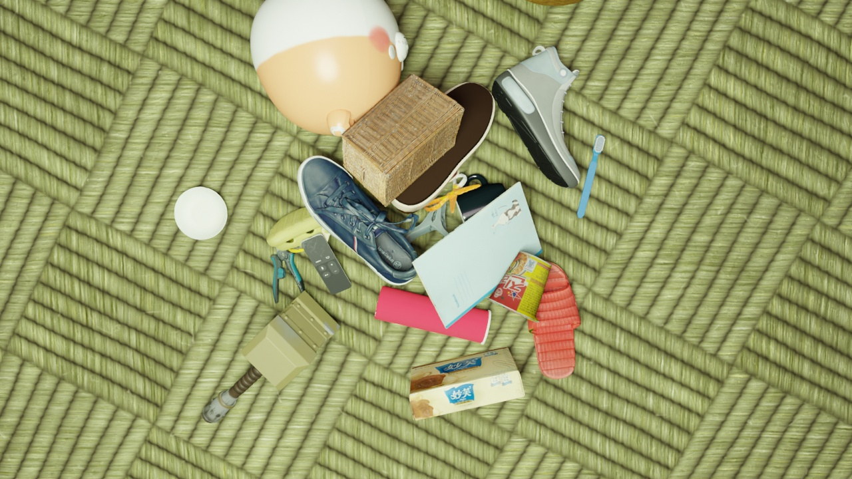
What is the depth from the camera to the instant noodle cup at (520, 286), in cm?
115.8
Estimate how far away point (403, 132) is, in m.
0.98
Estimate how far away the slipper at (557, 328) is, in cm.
121.0
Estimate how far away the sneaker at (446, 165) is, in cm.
117.1
